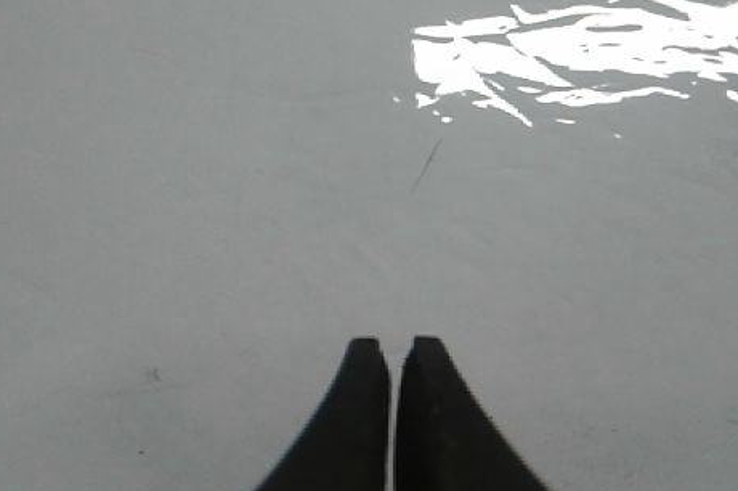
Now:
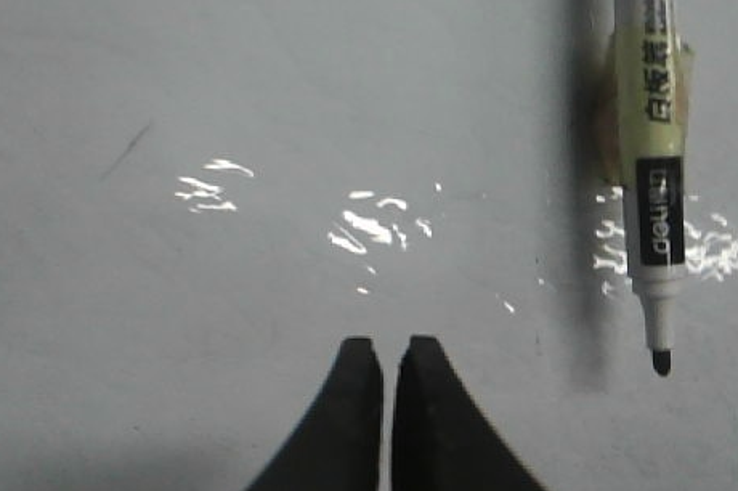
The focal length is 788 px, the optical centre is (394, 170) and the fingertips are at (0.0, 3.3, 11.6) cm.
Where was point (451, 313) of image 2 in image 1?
out of view
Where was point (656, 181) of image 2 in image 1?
out of view
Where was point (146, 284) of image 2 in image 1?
[468, 276]
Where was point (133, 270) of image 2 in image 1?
[455, 265]
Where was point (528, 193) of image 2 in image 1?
out of view
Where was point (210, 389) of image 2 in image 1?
[550, 370]
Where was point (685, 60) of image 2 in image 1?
out of view
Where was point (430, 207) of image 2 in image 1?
[715, 168]
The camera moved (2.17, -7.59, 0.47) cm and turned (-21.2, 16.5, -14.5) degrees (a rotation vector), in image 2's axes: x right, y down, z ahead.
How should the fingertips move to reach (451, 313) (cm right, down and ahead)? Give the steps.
In image 1: out of view, so can't triangulate
Estimated depth ~ 21.2 cm
Right of the camera = (x - centre x) * depth / focal length = (451 - 394) * 21.2 / 788 = 1.5 cm
Down from the camera = (y - centre y) * depth / focal length = (313 - 170) * 21.2 / 788 = 3.8 cm
From the fingertips = (right, down, depth) - fingertips = (1.5, 3.8, 21.2) - (0.0, 3.3, 11.6) = (1.5, 0.5, 9.6) cm
Between the fingers? no
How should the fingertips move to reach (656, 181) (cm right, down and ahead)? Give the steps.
In image 1: out of view, so can't triangulate
Estimated depth ~ 20.0 cm
Right of the camera = (x - centre x) * depth / focal length = (656 - 394) * 20.0 / 788 = 6.6 cm
Down from the camera = (y - centre y) * depth / focal length = (181 - 170) * 20.0 / 788 = 0.3 cm
From the fingertips = (right, down, depth) - fingertips = (6.6, 0.3, 20.0) - (0.0, 3.3, 11.6) = (6.6, -3.0, 8.4) cm
Between the fingers? no
